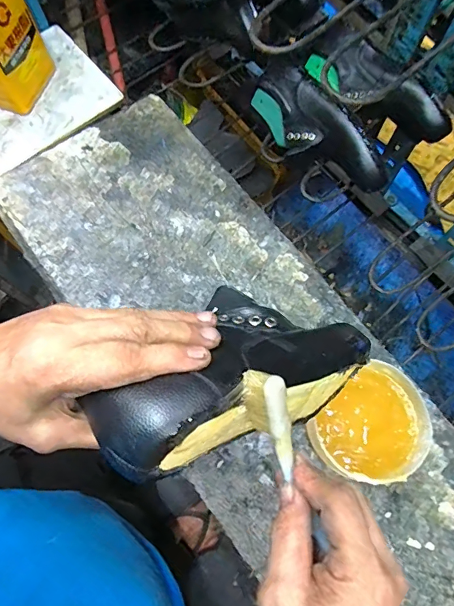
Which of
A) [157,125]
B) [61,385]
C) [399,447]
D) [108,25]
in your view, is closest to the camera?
[61,385]

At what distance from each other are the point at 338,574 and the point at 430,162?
1.566m

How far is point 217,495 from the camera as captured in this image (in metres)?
0.587

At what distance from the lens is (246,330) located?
354 mm

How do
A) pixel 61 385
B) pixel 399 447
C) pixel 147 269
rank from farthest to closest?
pixel 147 269, pixel 399 447, pixel 61 385

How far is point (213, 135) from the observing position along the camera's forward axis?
1.126 meters

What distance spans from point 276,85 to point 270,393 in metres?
0.593

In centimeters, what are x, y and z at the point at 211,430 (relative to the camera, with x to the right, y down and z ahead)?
(-1.0, 8.1, 28.2)

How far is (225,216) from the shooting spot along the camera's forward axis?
72.9 cm

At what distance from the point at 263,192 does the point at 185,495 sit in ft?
2.882

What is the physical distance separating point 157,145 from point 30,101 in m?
0.447

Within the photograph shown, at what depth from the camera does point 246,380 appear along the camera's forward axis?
0.926 ft

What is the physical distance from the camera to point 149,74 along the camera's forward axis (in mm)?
1217

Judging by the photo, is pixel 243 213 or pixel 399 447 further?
pixel 243 213

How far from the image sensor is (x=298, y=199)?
148.8cm

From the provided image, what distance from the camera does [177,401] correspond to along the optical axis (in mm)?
263

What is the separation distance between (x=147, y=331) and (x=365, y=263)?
126.3 centimetres

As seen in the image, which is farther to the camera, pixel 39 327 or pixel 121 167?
pixel 121 167

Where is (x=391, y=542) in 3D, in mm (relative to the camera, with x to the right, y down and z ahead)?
(214, 312, 574)

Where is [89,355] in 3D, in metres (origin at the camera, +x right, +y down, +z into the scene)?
(-0.080, 0.031, 0.257)

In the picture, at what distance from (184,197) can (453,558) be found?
64.6cm

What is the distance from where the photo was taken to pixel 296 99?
691 mm

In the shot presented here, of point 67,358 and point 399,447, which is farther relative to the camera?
point 399,447
